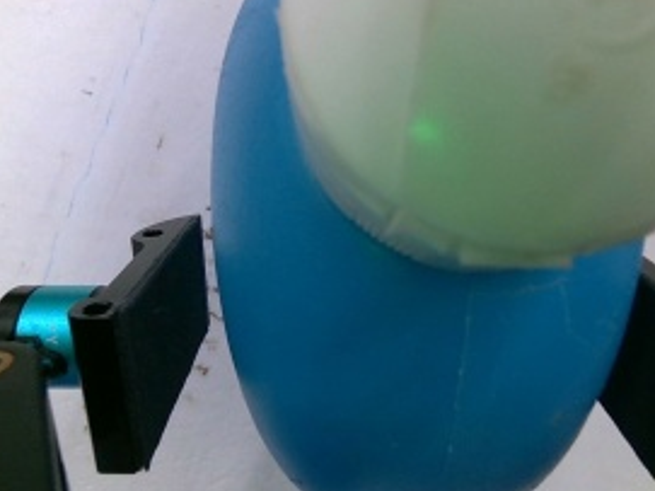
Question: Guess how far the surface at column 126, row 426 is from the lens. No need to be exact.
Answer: It's about 8 cm away.

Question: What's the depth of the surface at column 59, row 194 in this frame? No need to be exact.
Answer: About 22 cm.

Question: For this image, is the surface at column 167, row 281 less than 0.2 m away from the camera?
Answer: Yes.

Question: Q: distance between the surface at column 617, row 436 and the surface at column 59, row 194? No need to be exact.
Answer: 25 cm or so.

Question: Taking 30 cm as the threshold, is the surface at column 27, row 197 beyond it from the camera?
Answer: No.

